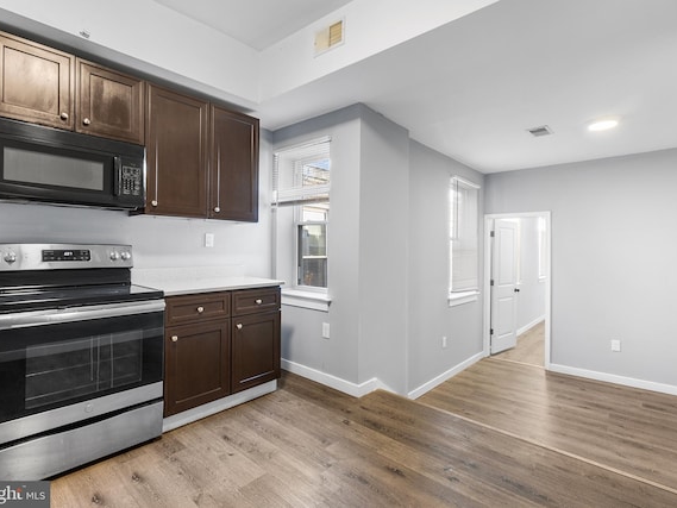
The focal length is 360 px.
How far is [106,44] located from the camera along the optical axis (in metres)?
2.13

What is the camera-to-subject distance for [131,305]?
208 centimetres

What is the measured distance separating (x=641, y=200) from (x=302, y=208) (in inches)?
151

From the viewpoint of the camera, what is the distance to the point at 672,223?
149 inches

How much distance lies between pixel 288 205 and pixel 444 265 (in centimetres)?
204

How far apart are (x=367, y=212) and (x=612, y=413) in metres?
3.08

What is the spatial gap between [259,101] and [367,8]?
1.14 meters

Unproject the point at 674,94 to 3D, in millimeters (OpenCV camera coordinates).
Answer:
(2453, -1166, 2533)

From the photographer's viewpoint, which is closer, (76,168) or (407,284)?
(76,168)

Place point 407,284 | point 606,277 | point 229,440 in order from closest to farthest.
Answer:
1. point 229,440
2. point 407,284
3. point 606,277

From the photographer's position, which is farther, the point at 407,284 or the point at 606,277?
the point at 606,277

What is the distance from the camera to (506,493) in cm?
170

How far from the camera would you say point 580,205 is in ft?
14.3

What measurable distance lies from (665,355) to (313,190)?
422 centimetres

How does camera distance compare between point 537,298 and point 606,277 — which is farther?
point 537,298

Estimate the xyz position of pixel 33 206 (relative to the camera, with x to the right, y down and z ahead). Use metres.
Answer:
(-1.86, -0.29, 2.23)

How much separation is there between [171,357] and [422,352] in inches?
103

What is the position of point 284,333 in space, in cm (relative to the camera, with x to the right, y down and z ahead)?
(-51, 77, 345)

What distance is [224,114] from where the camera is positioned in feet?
9.29

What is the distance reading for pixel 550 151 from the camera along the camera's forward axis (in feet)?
13.2

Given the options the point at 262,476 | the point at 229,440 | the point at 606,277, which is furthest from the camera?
the point at 606,277

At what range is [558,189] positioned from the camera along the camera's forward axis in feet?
14.9

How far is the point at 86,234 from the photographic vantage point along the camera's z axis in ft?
7.97
